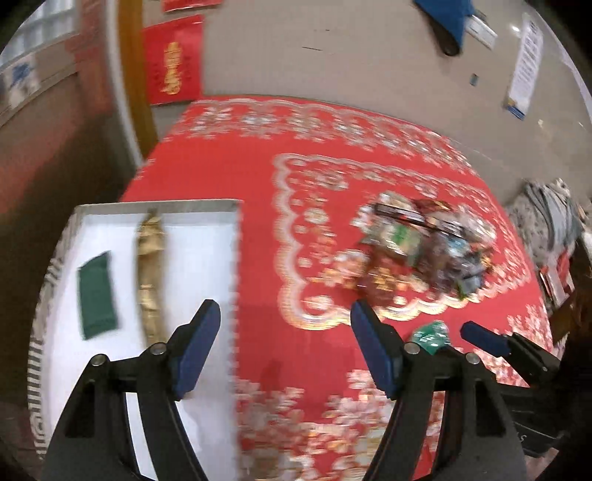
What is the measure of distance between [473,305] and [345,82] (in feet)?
2.045

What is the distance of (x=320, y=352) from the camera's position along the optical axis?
0.191 m

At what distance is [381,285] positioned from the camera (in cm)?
21.0

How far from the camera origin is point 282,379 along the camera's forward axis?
17.3 centimetres

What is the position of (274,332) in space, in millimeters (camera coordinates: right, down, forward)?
(-9, 82, 198)

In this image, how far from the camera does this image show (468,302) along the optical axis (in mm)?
236

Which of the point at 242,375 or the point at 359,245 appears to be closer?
the point at 242,375

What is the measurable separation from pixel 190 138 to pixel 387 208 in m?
0.362

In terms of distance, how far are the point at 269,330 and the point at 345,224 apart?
164mm

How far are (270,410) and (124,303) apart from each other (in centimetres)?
17.5

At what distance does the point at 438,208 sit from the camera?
32.2 cm

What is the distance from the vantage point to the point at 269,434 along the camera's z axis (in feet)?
0.464

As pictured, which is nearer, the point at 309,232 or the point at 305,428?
the point at 305,428

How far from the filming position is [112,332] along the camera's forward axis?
16.6 cm

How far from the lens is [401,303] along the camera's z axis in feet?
0.750

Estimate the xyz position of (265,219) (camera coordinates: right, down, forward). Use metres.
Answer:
(-0.024, -0.028, 0.274)

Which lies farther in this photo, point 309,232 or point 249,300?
point 309,232

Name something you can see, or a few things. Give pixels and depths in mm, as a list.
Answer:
- red tablecloth (315, 185): 323 mm
- striped box (233, 222): 255 mm
- dark green packet (97, 296): 175 mm
- long gold packet (150, 278): 177 mm
